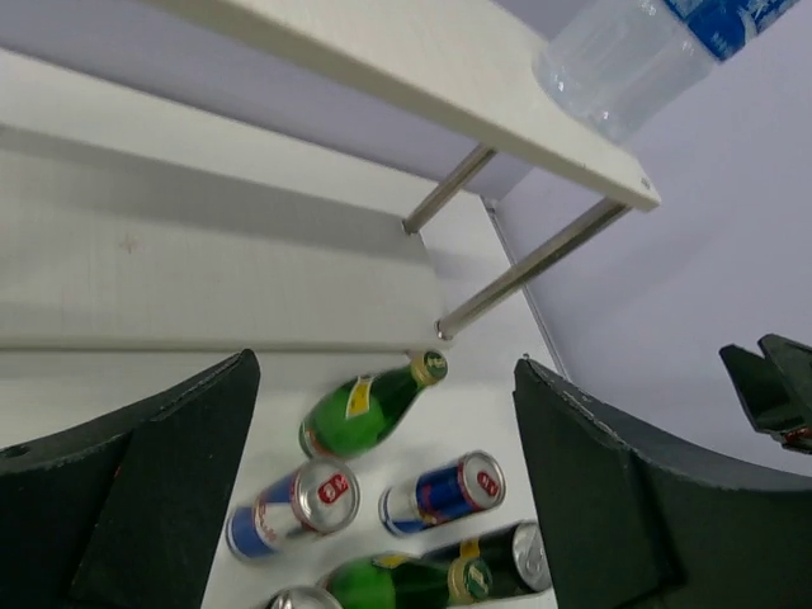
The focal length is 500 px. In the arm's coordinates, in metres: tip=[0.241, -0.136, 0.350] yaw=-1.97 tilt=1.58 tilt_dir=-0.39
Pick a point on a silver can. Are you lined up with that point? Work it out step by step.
Silver can: pixel (314, 501)
Where the gripper would land, going straight down: (120, 568)
Error right in the image ~ 0.085 m
Error up in the image ~ 0.033 m
Image right, in the arm's axes = (cos(yaw), sin(yaw)) = (cos(-1.97), sin(-1.97)) = (-0.389, -0.921)
Image up, in the arm's axes = (-sin(yaw), cos(yaw)) = (0.921, -0.389)
Move = error right * image right + error up * image up = 0.085 * (-0.389, -0.921) + 0.033 * (0.921, -0.389) = (-0.003, -0.091) m
Target = tip + move = (0.241, -0.136) + (-0.003, -0.091) = (0.238, -0.227) m
Length of the move = sqrt((-0.003)**2 + (-0.091)**2) = 0.091 m
Lined up (within 0.02 m)? 0.091 >= 0.02, so no
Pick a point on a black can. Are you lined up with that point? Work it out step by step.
Black can: pixel (511, 551)
Where the gripper would land, going straight down: (120, 568)
Error right in the image ~ 0.262 m
Error up in the image ~ 0.026 m
Image right, in the arm's axes = (cos(yaw), sin(yaw)) = (cos(-1.97), sin(-1.97)) = (-0.389, -0.921)
Image up, in the arm's axes = (-sin(yaw), cos(yaw)) = (0.921, -0.389)
Move = error right * image right + error up * image up = 0.262 * (-0.389, -0.921) + 0.026 * (0.921, -0.389) = (-0.078, -0.251) m
Target = tip + move = (0.241, -0.136) + (-0.078, -0.251) = (0.163, -0.387) m
Length of the move = sqrt((-0.078)**2 + (-0.251)**2) = 0.263 m
Lined up (within 0.02 m)? 0.263 >= 0.02, so no
